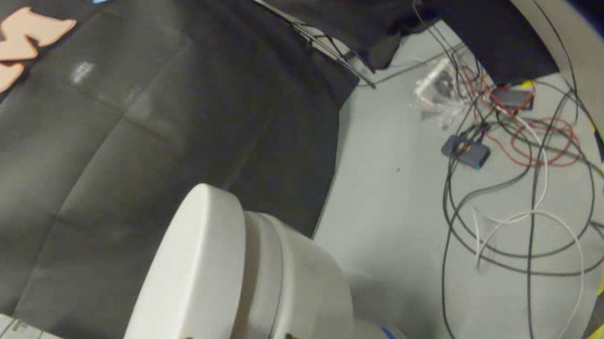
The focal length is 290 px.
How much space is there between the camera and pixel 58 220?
501 mm

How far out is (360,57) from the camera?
3.704 feet

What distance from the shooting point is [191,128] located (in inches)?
27.53

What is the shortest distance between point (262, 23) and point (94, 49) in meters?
0.554

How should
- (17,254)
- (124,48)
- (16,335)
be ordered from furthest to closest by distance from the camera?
(124,48) → (17,254) → (16,335)

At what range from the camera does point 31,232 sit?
45.8cm

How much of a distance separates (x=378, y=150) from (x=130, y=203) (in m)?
0.667

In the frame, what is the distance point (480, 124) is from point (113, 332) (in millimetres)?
998

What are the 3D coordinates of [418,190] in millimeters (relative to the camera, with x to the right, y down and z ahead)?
(258, 40, 618)

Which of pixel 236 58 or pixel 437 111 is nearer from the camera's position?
pixel 437 111

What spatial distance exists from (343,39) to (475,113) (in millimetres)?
715

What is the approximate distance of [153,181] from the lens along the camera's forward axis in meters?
0.631

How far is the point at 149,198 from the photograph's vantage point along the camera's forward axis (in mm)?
620

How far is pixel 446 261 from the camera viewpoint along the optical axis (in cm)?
45.6

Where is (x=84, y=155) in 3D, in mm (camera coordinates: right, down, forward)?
(-500, -67, 560)

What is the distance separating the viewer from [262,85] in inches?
32.97

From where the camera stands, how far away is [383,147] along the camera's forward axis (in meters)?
0.817

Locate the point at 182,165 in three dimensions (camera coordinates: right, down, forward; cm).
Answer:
(-28.5, -1.8, 67.2)

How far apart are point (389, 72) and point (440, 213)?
2.333 ft

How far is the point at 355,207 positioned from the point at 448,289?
38.1cm

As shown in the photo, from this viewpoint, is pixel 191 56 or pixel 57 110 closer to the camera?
pixel 57 110

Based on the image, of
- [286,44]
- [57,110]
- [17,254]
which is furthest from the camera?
[286,44]

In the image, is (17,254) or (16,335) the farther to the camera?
(17,254)
